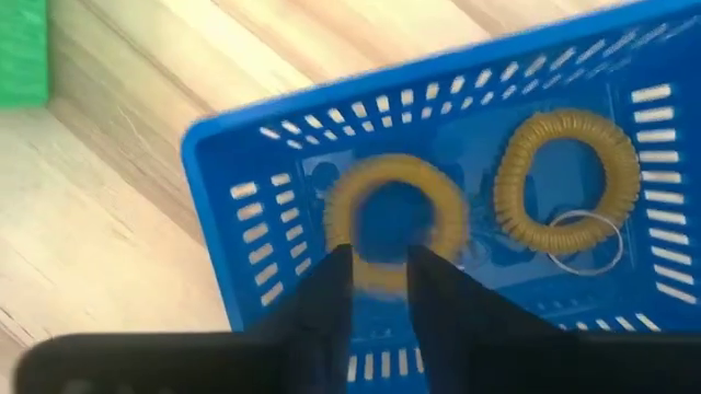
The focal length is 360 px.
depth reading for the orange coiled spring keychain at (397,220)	14.6 centimetres
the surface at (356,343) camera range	15.5 centimetres
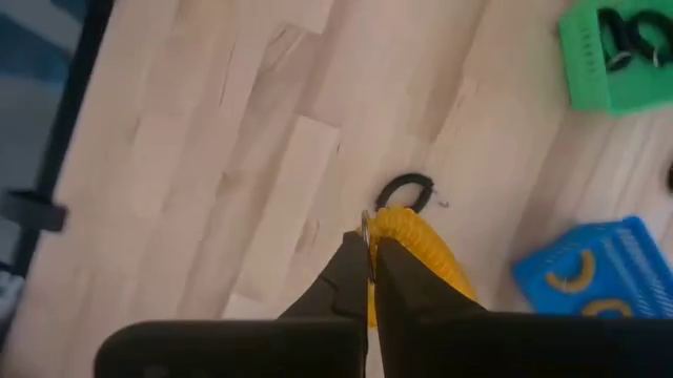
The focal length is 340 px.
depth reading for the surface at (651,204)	34.5 centimetres
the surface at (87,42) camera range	32.4 centimetres
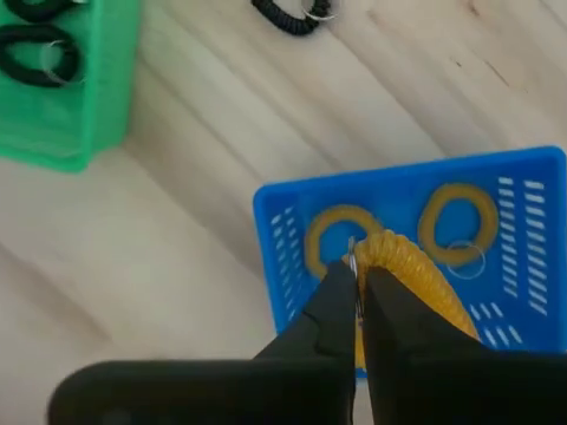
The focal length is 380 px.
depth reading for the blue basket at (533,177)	19.1 centimetres
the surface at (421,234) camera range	23.7 centimetres
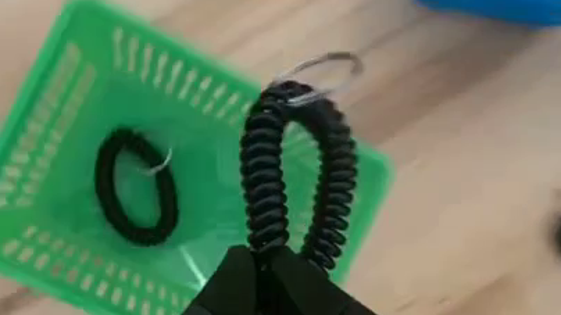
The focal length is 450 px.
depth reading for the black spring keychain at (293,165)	24.7 centimetres
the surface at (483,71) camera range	28.4 centimetres
